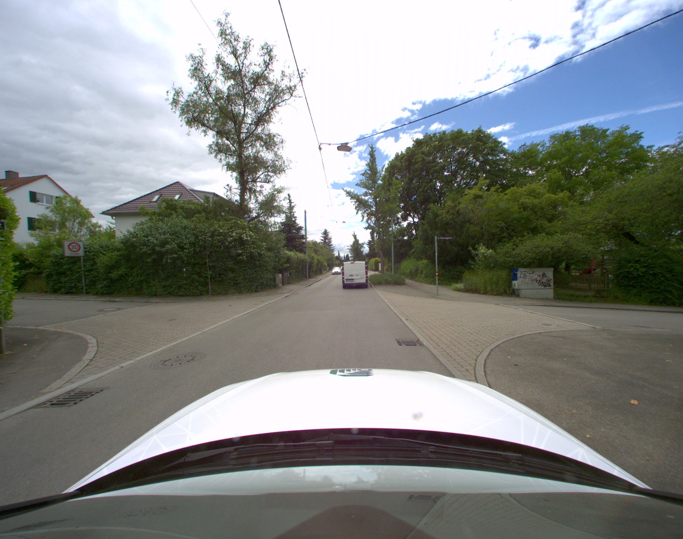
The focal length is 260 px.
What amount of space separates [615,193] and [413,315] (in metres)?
16.3

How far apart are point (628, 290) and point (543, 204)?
6.90 meters

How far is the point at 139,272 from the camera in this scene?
14.8 meters

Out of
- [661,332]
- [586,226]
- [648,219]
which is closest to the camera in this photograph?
[661,332]

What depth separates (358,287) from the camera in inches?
723

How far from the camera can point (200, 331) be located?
6.99 metres

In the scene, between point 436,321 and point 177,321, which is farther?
point 177,321

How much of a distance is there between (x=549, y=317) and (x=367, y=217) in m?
16.8

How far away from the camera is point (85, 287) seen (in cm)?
1549

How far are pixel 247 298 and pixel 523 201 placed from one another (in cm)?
1959

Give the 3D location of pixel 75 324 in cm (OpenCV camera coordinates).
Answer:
(-822, 168, 829)

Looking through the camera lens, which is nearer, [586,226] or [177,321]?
[177,321]

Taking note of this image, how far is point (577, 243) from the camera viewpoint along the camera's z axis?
14856 millimetres

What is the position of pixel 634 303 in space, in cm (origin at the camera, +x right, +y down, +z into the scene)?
(1575, 183, 1366)

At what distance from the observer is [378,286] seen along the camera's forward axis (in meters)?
19.0

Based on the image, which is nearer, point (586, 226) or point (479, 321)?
point (479, 321)

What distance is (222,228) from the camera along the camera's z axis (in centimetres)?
1581

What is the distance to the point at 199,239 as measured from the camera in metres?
14.7

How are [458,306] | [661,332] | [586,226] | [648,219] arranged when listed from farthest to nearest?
[586,226]
[648,219]
[458,306]
[661,332]

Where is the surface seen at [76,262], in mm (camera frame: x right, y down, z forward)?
(-15460, -374, 15652)

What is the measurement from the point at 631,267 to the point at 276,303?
19.5 m

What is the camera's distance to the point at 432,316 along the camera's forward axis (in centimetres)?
839

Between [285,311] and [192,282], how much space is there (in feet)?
26.9
